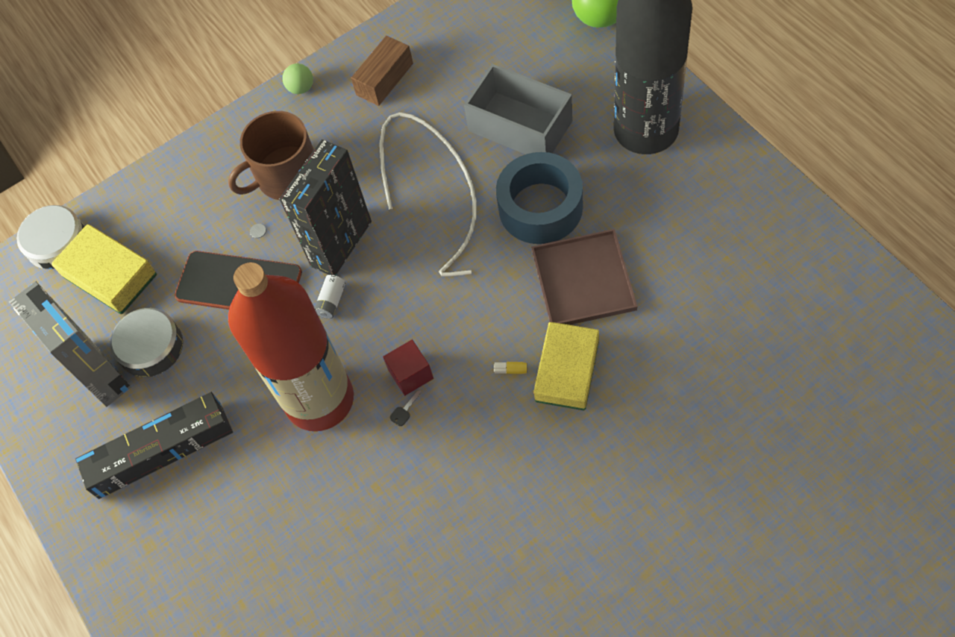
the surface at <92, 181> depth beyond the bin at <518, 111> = 1.04 metres
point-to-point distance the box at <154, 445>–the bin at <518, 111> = 0.66 metres
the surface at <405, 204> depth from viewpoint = 1.48 metres
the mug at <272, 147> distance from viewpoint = 1.53 metres
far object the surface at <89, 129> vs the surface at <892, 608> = the surface at <89, 129>
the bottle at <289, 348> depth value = 1.15 metres
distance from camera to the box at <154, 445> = 1.31 metres
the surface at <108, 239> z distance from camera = 1.45 metres
